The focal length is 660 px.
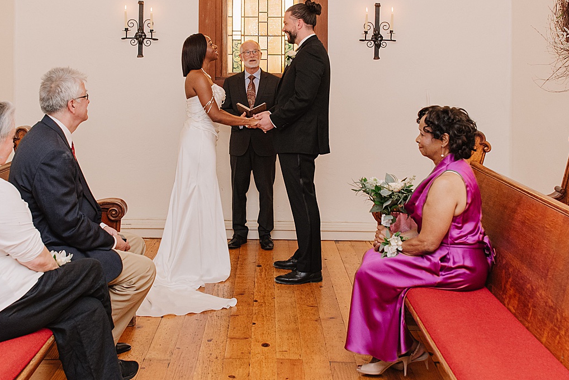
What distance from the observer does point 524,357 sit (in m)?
2.61

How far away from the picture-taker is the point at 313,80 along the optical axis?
15.9ft

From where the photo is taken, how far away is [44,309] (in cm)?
264

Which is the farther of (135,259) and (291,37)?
(291,37)

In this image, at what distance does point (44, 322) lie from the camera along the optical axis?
2657 mm

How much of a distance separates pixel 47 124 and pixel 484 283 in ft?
7.78

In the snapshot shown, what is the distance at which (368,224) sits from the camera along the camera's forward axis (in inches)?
258

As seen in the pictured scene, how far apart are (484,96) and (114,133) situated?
3.66 metres

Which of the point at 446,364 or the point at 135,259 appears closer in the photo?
the point at 446,364

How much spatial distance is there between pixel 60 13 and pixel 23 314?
448 centimetres

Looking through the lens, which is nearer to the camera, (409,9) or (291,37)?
(291,37)

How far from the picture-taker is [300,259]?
200 inches

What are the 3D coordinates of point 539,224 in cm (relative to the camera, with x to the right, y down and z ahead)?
(114, 15, 302)

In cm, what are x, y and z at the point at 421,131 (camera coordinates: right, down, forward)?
(74, -32, 356)

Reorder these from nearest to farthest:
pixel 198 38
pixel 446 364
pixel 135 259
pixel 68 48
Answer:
1. pixel 446 364
2. pixel 135 259
3. pixel 198 38
4. pixel 68 48

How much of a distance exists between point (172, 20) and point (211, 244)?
8.30 feet

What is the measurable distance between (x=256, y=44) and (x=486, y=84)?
90.9 inches

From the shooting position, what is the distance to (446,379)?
3.11m

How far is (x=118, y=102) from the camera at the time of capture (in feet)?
21.1

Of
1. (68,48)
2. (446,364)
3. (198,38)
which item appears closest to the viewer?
(446,364)

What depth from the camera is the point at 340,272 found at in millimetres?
5378

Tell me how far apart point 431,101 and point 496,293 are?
3.40 metres

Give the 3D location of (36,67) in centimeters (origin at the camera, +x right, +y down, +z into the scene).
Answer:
(-245, -121, 636)
